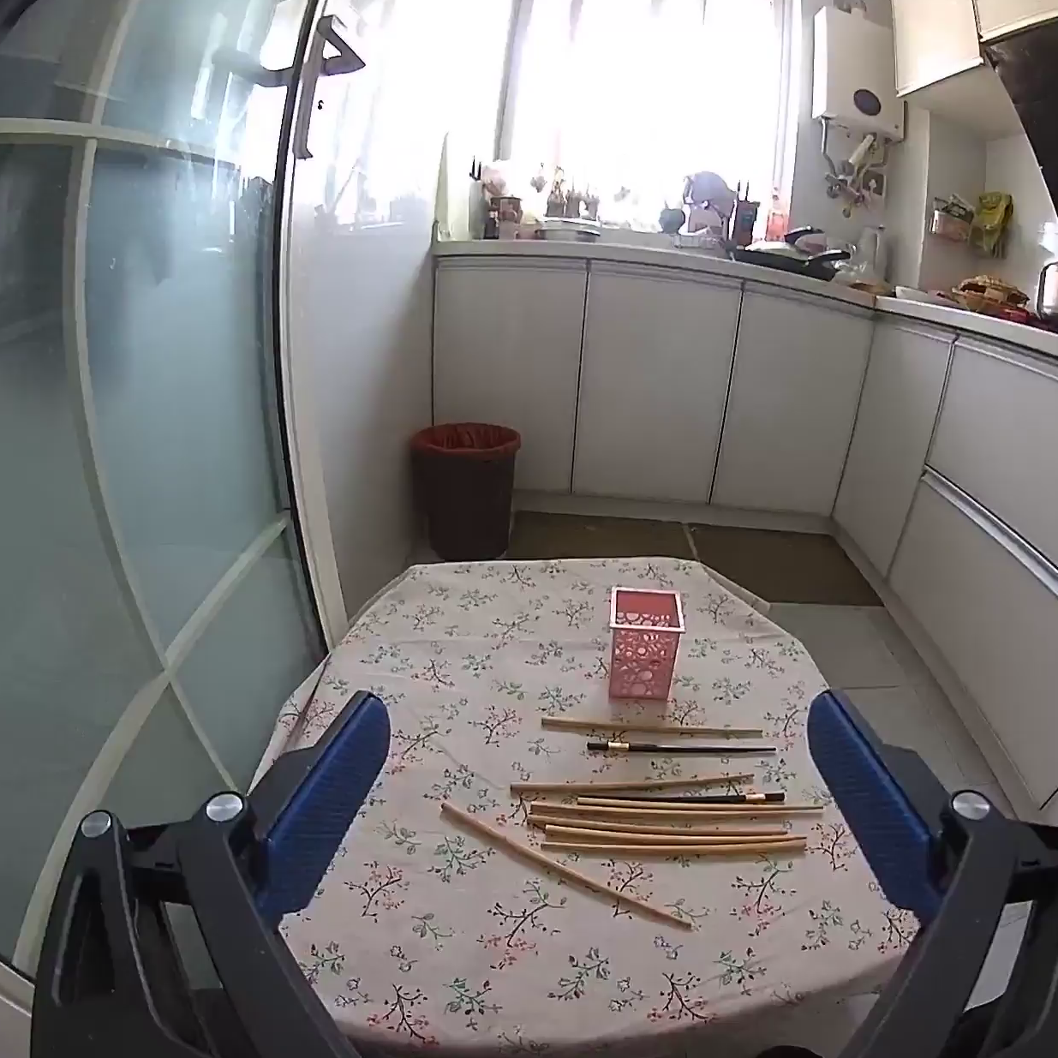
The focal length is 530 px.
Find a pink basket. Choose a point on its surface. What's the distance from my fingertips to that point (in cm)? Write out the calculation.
Where the fingertips would meet: pixel (602, 689), depth ≈ 13.1 cm
Pink basket: pixel (642, 669), depth ≈ 56.3 cm
Forward = object depth − fingertip depth = 56.3 − 13.1 = 43.2 cm
Right of the fingertips ≈ 4.3 cm
Down from the fingertips ≈ 9.2 cm
Distance = √(forward² + right² + down²) = √(43.2² + 4.3² + 9.2²) = 44.4 cm
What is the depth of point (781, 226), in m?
1.592
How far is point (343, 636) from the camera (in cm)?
66.0
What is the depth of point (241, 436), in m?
0.405
